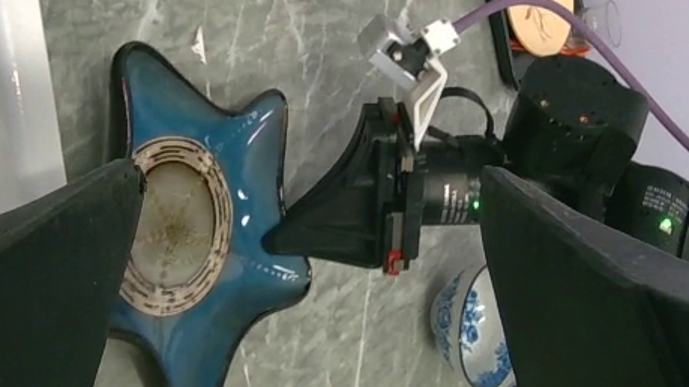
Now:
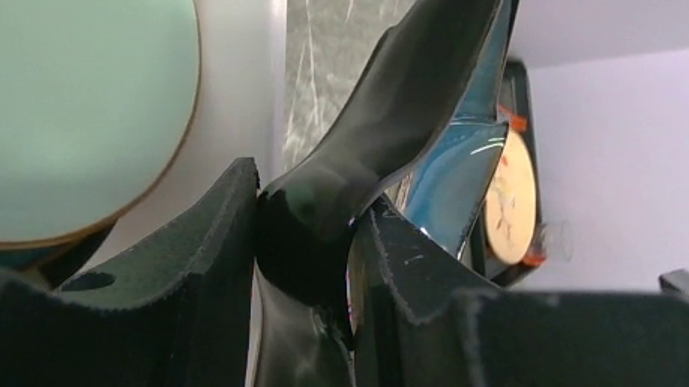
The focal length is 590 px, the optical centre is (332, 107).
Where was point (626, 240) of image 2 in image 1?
[687, 12]
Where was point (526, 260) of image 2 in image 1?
[564, 52]
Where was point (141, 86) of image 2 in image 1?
out of view
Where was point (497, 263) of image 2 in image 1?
[529, 58]
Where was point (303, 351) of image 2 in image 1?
moved
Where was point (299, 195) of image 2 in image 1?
moved
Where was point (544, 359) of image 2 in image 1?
on the gripper
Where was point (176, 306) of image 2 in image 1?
on the gripper
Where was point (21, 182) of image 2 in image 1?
out of view
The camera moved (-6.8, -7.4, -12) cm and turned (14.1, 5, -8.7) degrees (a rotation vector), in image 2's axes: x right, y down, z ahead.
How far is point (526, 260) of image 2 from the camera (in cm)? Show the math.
In image 1: (564, 52)
Lens distortion: small
With the camera's turn undone = (564, 52) rotated by (-14.1, -5, 8.7) degrees = (504, 229)
Shift in y = 229 - 260 = -31 px
Pixels from centre = 229 - 107 = 122 px
Depth = (focal length * move down - pixels from centre * move ahead) / shift = (590 * (-7.4) - 122 * (-12)) / (-31) = (-4366 - (-1464)) / (-31) = -2902 / (-31) = 93.6 cm
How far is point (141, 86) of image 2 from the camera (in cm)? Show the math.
In image 1: out of view, so can't triangulate
Depth by eye: about 27.3 cm
